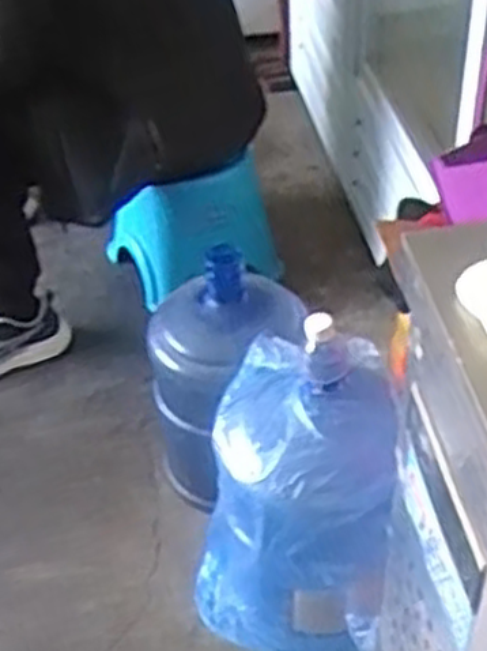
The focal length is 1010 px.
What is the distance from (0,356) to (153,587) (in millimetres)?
586

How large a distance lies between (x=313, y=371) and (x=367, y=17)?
1.289 m

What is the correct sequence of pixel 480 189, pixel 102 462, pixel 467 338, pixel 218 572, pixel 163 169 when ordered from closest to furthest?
pixel 467 338 < pixel 480 189 < pixel 218 572 < pixel 102 462 < pixel 163 169

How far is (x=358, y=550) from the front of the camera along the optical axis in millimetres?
1231

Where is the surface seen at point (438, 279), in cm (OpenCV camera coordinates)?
(15.9, -3.7, 82.2)

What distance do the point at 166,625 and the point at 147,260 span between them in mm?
926

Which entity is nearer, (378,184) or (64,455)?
(64,455)

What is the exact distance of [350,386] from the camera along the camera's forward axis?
123.4 cm

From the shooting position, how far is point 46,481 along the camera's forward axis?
1705 mm

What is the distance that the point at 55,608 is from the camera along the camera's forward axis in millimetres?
1524

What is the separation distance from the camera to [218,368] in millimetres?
1488

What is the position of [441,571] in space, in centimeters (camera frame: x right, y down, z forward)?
(17.9, 22.2, 89.9)

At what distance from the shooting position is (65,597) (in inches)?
60.51

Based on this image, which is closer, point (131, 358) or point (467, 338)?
point (467, 338)

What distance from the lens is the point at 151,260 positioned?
221.1cm

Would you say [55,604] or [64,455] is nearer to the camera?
[55,604]

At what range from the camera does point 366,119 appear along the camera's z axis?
2030 mm

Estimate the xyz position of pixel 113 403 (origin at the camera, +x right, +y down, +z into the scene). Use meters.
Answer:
(-0.240, 0.145, 1.853)

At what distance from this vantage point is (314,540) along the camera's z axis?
1230 millimetres

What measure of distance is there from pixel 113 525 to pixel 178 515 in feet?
0.365

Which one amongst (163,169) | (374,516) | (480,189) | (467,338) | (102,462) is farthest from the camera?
(163,169)

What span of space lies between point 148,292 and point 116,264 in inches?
3.72

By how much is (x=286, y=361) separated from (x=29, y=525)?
0.586 meters
